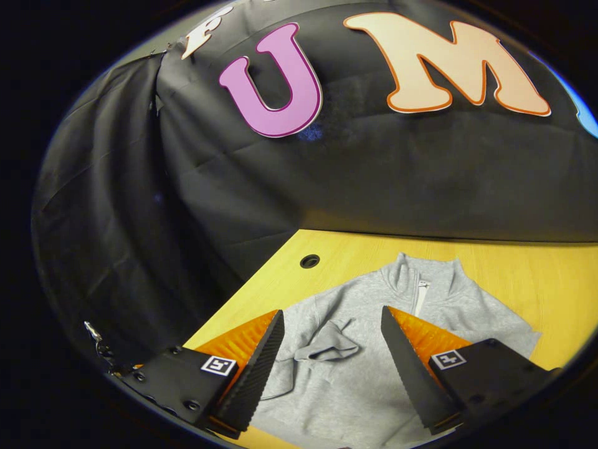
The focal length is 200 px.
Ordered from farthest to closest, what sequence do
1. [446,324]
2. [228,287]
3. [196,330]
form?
[228,287]
[196,330]
[446,324]

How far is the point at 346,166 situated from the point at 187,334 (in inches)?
36.63

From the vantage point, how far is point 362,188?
0.440m

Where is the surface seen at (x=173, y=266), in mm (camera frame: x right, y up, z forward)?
(-562, -199, 742)

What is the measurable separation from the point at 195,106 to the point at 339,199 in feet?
1.861

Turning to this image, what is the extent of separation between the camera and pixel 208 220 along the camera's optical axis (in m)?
0.733

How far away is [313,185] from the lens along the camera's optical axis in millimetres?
508

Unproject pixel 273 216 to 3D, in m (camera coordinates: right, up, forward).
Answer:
(-0.084, 0.029, 0.661)

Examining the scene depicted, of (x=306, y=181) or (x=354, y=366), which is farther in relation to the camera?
(x=306, y=181)

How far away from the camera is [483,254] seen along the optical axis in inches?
11.59

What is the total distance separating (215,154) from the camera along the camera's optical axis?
1.852 feet

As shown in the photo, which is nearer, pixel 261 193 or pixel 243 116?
pixel 243 116

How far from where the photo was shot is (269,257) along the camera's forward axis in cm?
78.6

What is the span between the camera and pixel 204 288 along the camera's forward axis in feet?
2.727

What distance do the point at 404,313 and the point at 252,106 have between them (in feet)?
1.817

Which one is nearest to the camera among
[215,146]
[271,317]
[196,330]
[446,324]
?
[271,317]

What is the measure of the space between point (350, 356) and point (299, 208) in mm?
461

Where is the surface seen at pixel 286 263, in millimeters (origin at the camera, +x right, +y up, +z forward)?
(-40, -132, 594)

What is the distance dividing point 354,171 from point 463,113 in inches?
11.08

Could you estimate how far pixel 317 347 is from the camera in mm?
244

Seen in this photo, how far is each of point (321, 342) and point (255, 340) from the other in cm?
20.8

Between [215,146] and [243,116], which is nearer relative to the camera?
[243,116]

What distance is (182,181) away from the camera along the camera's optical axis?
661 mm
